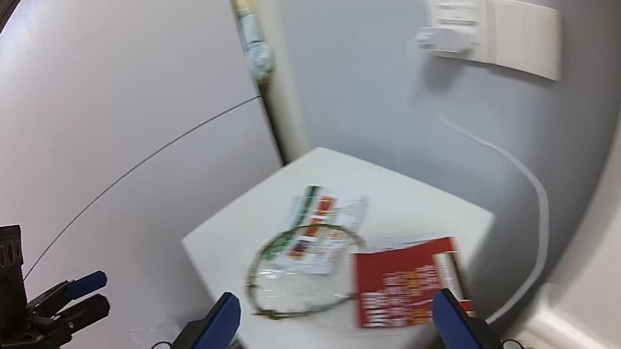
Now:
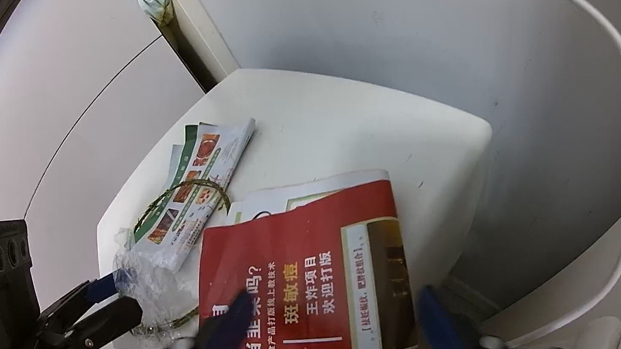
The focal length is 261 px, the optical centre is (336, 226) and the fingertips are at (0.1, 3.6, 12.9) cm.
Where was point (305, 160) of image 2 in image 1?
[404, 225]
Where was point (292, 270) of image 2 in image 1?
[411, 273]
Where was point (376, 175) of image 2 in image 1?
[448, 234]
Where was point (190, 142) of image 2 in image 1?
[308, 197]
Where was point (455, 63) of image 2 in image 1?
[479, 180]
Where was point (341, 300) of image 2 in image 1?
[439, 282]
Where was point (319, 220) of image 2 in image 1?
[423, 252]
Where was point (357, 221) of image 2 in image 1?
[443, 251]
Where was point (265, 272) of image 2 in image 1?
[398, 275]
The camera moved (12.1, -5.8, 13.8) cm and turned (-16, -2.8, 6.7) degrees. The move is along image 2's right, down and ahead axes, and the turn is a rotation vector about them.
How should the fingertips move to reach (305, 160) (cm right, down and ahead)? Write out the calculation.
In image 1: (404, 225)
Lens distortion: small
Corrected for the turn = (404, 225) rotated by (16, 2.8, -6.7) degrees = (416, 140)
Disparity in x = 416 - 305 = 111 px
Pixels from centre = 416 - 336 = 80 px
Depth = (focal length * move right - pixels from centre * move ahead) / disparity = (261 * 12.1 - 80 * 13.8) / 111 = (3158.1 - 1104) / 111 = 2054.1 / 111 = 18.5 cm
Right of the camera = (x - centre x) * depth / focal length = (305 - 336) * 18.5 / 261 = -2.2 cm
Down from the camera = (y - centre y) * depth / focal length = (160 - 226) * 18.5 / 261 = -4.7 cm
From the fingertips = (right, down, depth) - fingertips = (-2.2, -4.7, 18.5) - (0.1, 3.6, 12.9) = (-2.3, -8.3, 5.6) cm
If I closed now, would that point be between the fingertips? no
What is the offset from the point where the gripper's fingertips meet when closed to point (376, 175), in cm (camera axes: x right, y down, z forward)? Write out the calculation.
In image 1: (448, 234)
Lens distortion: too large to triangulate
Depth ≈ 13.6 cm
Right of the camera = (x - centre x) * depth / focal length = (376 - 336) * 13.6 / 261 = 2.1 cm
Down from the camera = (y - centre y) * depth / focal length = (175 - 226) * 13.6 / 261 = -2.7 cm
From the fingertips = (right, down, depth) - fingertips = (2.1, -2.7, 13.6) - (0.1, 3.6, 12.9) = (2.0, -6.3, 0.7) cm
If I closed now, would that point be between the fingertips? no
